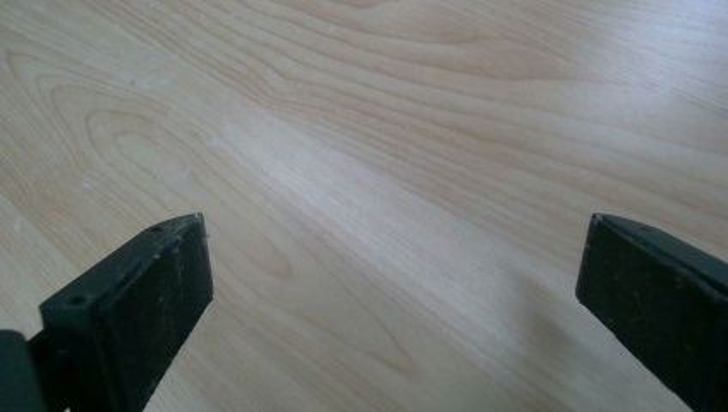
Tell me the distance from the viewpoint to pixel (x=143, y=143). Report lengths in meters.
0.156 meters.

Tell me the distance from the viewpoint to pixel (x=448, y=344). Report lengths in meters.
0.108 meters.

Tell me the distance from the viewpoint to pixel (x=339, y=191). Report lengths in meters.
0.135 meters.

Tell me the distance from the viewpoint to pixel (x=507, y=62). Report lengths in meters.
0.154 meters.

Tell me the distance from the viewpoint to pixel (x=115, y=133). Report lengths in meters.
0.160 meters.

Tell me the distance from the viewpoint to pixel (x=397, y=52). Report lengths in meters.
0.164 meters.

